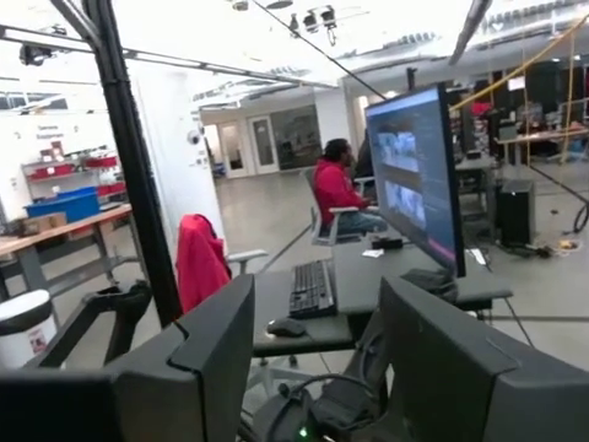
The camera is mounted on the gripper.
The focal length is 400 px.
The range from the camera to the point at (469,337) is 0.071 m.
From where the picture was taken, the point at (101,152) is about 5.652 m away.
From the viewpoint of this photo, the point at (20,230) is 3.267 m away.
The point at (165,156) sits 4.471 m from the camera.
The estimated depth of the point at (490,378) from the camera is 0.060 m.
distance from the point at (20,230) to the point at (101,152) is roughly 2.656 m
